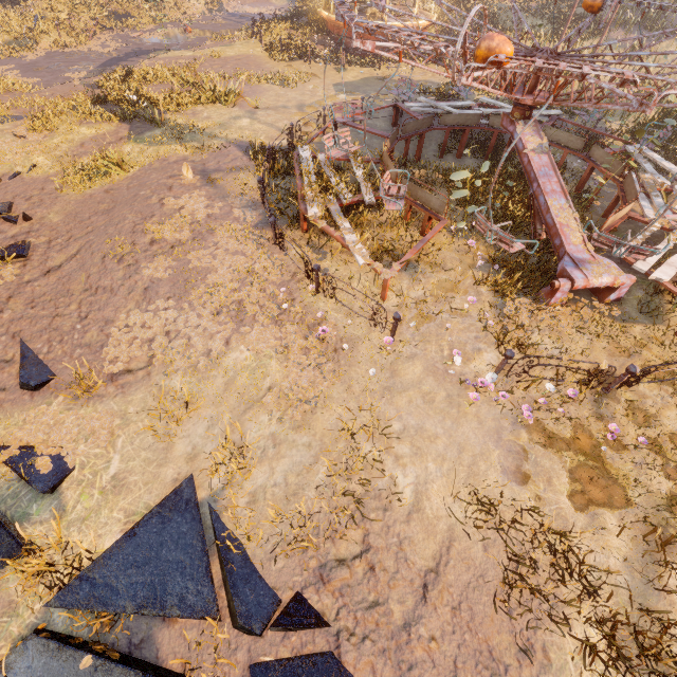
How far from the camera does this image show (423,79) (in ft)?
60.0

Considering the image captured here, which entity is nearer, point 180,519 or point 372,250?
point 180,519

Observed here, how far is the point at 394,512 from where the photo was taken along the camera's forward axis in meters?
4.74

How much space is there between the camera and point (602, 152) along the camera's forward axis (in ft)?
33.8

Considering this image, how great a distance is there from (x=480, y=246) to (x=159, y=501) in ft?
28.9

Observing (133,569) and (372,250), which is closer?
(133,569)

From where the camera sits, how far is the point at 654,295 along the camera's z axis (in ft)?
25.4

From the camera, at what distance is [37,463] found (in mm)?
5152

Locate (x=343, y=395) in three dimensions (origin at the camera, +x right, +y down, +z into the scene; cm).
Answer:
(8, 98, 589)

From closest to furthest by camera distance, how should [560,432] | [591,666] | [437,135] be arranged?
[591,666]
[560,432]
[437,135]

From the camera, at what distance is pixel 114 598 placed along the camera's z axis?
3.96 metres

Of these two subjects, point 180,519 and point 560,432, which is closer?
point 180,519

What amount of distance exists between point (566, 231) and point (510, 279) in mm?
1578

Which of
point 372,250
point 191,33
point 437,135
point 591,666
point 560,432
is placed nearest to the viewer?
point 591,666

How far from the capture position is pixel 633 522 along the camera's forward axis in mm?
4707

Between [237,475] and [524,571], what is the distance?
14.0 feet

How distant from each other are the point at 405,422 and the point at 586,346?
4203 mm

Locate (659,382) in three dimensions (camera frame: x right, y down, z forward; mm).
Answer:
(5976, 817, 6301)

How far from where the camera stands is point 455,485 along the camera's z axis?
16.5 feet

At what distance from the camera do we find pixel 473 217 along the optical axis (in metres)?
9.59

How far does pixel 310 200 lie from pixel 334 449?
6.01 m

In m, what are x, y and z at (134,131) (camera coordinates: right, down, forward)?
(-7.56, -7.68, 12.57)

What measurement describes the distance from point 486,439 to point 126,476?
570cm
